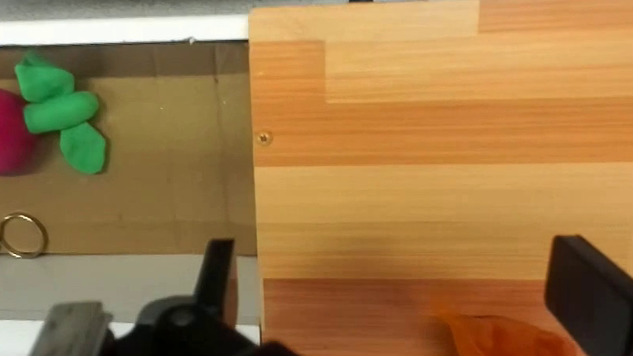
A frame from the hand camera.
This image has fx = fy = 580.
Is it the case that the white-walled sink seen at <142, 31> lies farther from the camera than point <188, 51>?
no
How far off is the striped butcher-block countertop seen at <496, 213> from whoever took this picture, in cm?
30.1 cm
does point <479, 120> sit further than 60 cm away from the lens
no
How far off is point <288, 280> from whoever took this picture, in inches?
12.2 in
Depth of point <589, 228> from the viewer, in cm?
30.2 cm
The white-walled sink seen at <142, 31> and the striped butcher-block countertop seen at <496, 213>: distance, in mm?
205 mm
